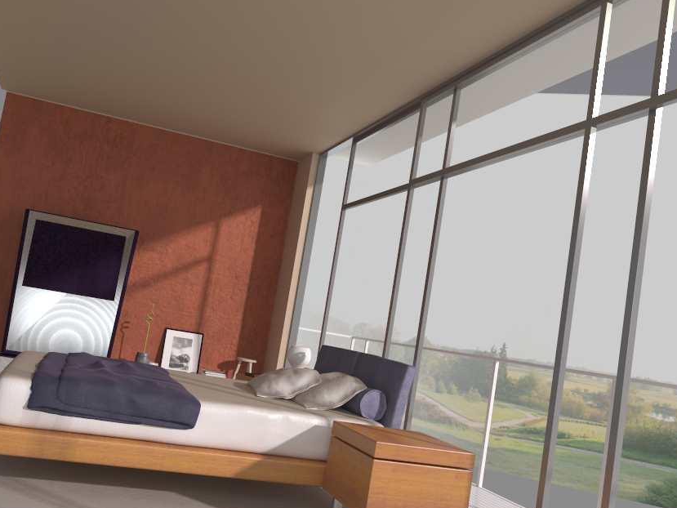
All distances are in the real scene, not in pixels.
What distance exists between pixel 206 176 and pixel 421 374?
17.4 m

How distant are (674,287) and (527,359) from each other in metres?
4.97

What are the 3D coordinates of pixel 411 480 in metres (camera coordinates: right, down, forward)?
(0.36, 1.13, 3.61)

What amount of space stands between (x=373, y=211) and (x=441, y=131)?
19250 mm

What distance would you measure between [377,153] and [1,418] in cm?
548

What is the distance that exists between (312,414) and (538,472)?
20808mm

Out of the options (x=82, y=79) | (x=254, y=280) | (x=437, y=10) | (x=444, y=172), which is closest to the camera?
(x=437, y=10)

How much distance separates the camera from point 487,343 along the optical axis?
24.3 m

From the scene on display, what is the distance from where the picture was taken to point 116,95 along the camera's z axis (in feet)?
24.8

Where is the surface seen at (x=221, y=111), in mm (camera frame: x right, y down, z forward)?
(-1222, -1490, 7539)

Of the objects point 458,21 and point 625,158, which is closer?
point 458,21

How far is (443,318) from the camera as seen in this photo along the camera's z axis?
81.6 ft

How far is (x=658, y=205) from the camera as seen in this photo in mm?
23257

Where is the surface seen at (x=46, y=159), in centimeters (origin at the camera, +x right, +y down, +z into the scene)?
(-332, -108, 813)

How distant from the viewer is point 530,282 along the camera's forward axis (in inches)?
950

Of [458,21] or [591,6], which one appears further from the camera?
[458,21]

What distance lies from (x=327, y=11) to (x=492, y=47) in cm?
115

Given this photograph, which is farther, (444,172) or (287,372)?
(444,172)

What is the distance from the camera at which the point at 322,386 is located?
187 inches

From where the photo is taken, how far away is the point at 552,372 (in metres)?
23.5

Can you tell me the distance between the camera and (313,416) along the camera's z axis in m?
4.22

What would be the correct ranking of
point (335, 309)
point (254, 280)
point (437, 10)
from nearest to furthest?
1. point (437, 10)
2. point (254, 280)
3. point (335, 309)

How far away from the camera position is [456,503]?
3690 mm
